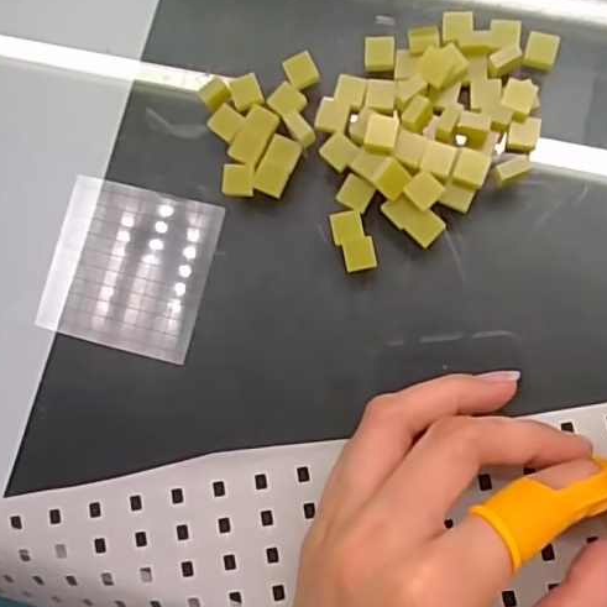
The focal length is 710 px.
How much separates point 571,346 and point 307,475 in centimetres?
9.9

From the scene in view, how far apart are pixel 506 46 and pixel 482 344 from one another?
0.101 m

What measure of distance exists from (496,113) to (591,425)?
0.107 metres

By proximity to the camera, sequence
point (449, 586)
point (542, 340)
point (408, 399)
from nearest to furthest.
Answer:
point (449, 586), point (408, 399), point (542, 340)

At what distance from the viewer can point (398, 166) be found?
232 mm

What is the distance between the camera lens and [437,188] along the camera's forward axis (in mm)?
234

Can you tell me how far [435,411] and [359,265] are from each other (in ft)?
0.188

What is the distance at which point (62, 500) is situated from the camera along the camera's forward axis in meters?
0.246

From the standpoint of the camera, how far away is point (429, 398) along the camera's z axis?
8.46 inches

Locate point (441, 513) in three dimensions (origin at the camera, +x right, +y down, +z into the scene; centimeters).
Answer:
(3.8, 5.8, 19.5)

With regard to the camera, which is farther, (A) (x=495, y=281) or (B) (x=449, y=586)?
(A) (x=495, y=281)

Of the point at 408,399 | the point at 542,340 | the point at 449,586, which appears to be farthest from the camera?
the point at 542,340

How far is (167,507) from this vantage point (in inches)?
9.52

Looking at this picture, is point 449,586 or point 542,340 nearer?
point 449,586

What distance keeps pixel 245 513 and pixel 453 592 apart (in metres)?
0.084

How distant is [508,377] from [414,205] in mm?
64

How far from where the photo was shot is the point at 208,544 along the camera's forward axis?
0.239 metres

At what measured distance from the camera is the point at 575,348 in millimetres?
236

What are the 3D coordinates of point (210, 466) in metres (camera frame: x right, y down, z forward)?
(-0.031, 0.055, 0.242)

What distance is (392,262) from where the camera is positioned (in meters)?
0.244

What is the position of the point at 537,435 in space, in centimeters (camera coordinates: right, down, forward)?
(7.0, 3.9, 21.1)

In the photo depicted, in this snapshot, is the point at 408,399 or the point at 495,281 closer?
the point at 408,399

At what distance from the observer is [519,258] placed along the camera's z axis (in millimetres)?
241
